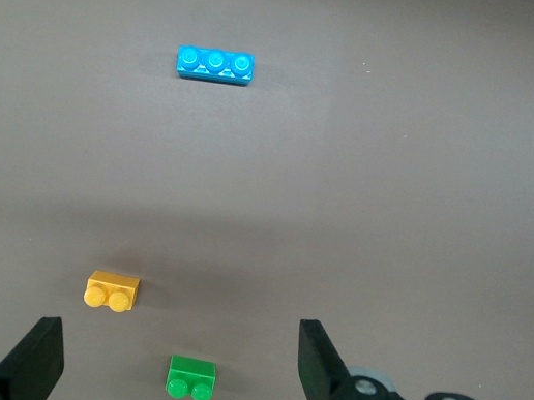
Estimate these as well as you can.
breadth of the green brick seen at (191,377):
6.3 centimetres.
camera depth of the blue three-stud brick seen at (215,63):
48.5 centimetres.
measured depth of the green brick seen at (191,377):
53.0 centimetres.
